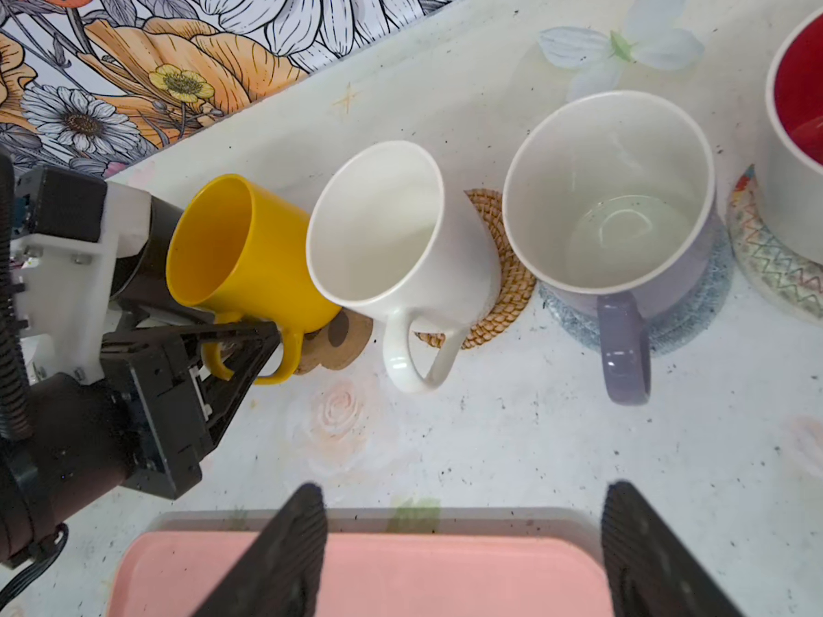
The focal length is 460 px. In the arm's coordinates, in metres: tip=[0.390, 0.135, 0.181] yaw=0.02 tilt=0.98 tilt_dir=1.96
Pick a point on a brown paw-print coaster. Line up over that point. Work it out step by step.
Brown paw-print coaster: pixel (341, 338)
Going straight down, the gripper lands at: (616, 481)
Gap right in the image: about -0.183 m
Gap up in the image: about 0.087 m
Image right, in the arm's axes = (cos(yaw), sin(yaw)) = (cos(0.02), sin(0.02)) = (1.000, 0.020)
Image up, in the arm's axes = (-sin(yaw), cos(yaw)) = (-0.020, 1.000)
Move = gap right * image right + gap up * image up = -0.183 * (1.000, 0.020) + 0.087 * (-0.020, 1.000) = (-0.185, 0.083) m
Goal = tip + move = (0.390, 0.135) + (-0.185, 0.083) = (0.205, 0.218) m
Distance to move = sqrt((-0.185)^2 + 0.083^2) = 0.203 m
Already lined up (within 0.02 m)? 0.203 >= 0.02, so no
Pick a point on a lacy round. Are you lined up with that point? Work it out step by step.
Lacy round: pixel (793, 280)
Going straight down, the gripper lands at: (616, 481)
Gap right in the image: about 0.096 m
Gap up in the image: about 0.083 m
Image right, in the arm's axes = (cos(yaw), sin(yaw)) = (cos(0.02), sin(0.02)) = (1.000, 0.020)
Image up, in the arm's axes = (-sin(yaw), cos(yaw)) = (-0.020, 1.000)
Move = gap right * image right + gap up * image up = 0.096 * (1.000, 0.020) + 0.083 * (-0.020, 1.000) = (0.094, 0.085) m
Goal = tip + move = (0.390, 0.135) + (0.094, 0.085) = (0.484, 0.220) m
Distance to move = sqrt(0.094^2 + 0.085^2) = 0.127 m
Lined up (within 0.02 m)? 0.127 >= 0.02, so no
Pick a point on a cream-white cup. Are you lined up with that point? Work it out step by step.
Cream-white cup: pixel (387, 236)
Going straight down, the gripper lands at: (616, 481)
Gap right in the image: about -0.104 m
Gap up in the image: about 0.123 m
Image right, in the arm's axes = (cos(yaw), sin(yaw)) = (cos(0.02), sin(0.02)) = (1.000, 0.020)
Image up, in the arm's axes = (-sin(yaw), cos(yaw)) = (-0.020, 1.000)
Move = gap right * image right + gap up * image up = -0.104 * (1.000, 0.020) + 0.123 * (-0.020, 1.000) = (-0.106, 0.121) m
Goal = tip + move = (0.390, 0.135) + (-0.106, 0.121) = (0.284, 0.256) m
Distance to move = sqrt((-0.106)^2 + 0.121^2) = 0.161 m
Lined up (within 0.02 m)? 0.161 >= 0.02, so no
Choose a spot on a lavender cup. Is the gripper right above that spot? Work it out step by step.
Lavender cup: pixel (615, 194)
Going straight down, the gripper lands at: (616, 481)
Gap right in the image: about 0.022 m
Gap up in the image: about 0.142 m
Image right, in the arm's axes = (cos(yaw), sin(yaw)) = (cos(0.02), sin(0.02)) = (1.000, 0.020)
Image up, in the arm's axes = (-sin(yaw), cos(yaw)) = (-0.020, 1.000)
Move = gap right * image right + gap up * image up = 0.022 * (1.000, 0.020) + 0.142 * (-0.020, 1.000) = (0.019, 0.142) m
Goal = tip + move = (0.390, 0.135) + (0.019, 0.142) = (0.409, 0.277) m
Distance to move = sqrt(0.019^2 + 0.142^2) = 0.143 m
Lined up (within 0.02 m)? 0.143 >= 0.02, so no
